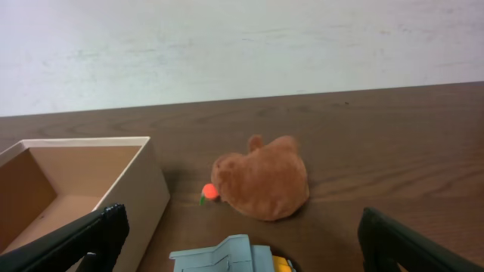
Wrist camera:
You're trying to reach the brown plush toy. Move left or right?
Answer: right
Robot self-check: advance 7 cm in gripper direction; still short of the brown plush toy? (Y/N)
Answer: Y
